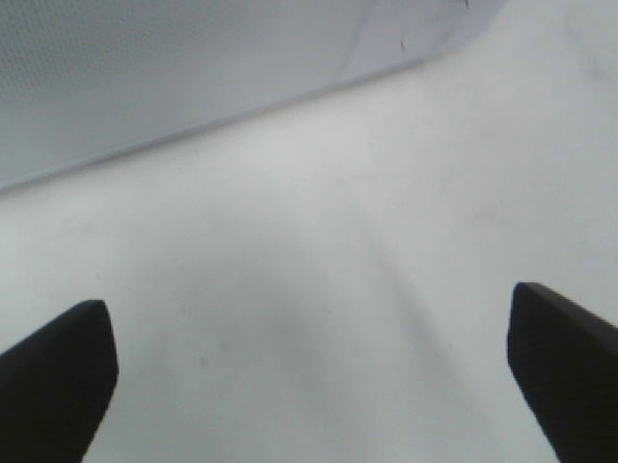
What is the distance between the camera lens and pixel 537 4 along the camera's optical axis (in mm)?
383

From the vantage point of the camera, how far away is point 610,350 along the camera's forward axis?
0.087 metres

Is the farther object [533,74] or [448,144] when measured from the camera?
[533,74]

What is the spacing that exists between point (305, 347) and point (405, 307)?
56 millimetres

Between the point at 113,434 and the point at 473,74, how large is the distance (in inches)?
12.32

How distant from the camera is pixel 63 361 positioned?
0.308 feet

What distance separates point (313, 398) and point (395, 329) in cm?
5.3

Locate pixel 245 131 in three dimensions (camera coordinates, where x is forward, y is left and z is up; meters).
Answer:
(0.288, 0.036, 0.057)

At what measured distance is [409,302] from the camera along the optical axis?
0.866ft

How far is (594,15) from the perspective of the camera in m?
0.389

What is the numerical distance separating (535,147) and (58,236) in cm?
27.7

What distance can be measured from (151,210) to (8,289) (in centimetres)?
7.0

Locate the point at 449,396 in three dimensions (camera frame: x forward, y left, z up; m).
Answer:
(0.247, -0.066, -0.077)

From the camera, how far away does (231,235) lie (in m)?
0.263

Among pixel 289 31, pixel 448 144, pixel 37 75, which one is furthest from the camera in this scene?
pixel 448 144

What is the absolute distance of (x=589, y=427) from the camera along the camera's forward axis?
8.1cm

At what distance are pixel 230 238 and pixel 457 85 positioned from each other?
184mm

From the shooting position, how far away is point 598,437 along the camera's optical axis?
0.078 meters

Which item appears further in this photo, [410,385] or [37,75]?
[410,385]

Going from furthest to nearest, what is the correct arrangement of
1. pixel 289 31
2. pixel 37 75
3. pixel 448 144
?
pixel 448 144, pixel 289 31, pixel 37 75

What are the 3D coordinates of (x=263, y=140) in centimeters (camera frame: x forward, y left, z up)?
(28.9, 2.6, 5.2)

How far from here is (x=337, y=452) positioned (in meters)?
0.229

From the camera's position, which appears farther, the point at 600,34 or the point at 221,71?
the point at 600,34
